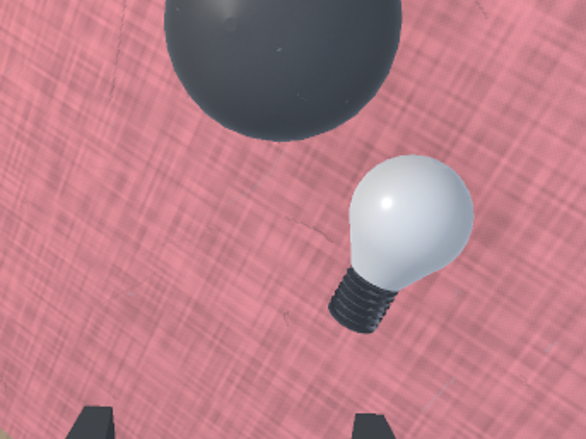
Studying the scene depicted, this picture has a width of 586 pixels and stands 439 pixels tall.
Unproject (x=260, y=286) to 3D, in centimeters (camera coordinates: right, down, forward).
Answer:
(-1.1, 2.3, 27.8)

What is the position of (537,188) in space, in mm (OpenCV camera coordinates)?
(70, -9, 237)

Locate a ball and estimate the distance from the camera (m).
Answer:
(282,35), 0.190 m

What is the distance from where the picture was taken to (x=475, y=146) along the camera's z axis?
0.240 meters

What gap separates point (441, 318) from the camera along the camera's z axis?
0.256 metres

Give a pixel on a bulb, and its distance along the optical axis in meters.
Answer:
[400,234], 0.218 meters

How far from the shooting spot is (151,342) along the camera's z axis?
301mm

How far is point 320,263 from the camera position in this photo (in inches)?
10.52

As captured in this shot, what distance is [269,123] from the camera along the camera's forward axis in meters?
0.207

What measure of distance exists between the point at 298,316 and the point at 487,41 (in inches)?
4.22

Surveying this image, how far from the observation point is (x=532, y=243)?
0.241 meters

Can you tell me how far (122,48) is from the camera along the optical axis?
277 mm

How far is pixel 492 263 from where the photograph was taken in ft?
0.808
